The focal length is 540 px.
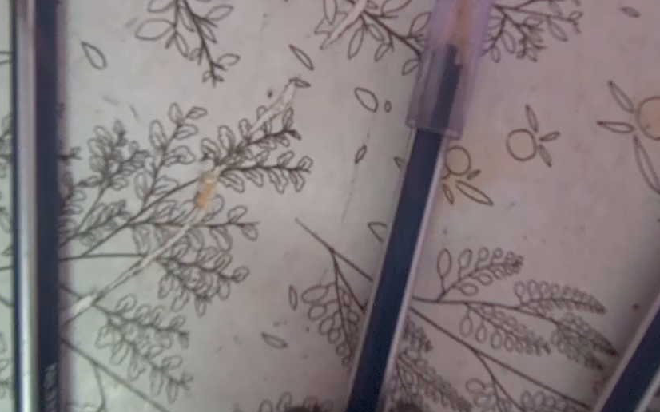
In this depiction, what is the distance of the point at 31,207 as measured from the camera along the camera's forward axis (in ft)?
0.314

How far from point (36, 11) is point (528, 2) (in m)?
0.089

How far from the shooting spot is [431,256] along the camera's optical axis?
10.2 centimetres

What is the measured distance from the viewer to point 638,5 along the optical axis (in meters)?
0.100

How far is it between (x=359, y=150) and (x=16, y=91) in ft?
0.200

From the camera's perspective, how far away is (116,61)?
0.097 metres

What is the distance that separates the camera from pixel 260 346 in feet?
0.337

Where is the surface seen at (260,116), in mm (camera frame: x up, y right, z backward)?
(16, -13, -99)

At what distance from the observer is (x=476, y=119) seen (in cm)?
10.0

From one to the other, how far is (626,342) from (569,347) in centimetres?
1.1

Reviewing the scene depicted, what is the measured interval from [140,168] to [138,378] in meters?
0.035

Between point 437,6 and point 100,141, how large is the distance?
6.6 centimetres

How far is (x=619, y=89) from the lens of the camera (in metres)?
0.101

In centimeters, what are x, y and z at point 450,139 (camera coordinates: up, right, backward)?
(1.2, 2.3, -10.0)

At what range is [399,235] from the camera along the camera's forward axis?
0.326ft

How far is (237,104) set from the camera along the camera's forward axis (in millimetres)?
99

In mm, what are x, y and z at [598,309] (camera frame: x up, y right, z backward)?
(-18, 52, -105)

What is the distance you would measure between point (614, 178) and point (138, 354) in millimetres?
94
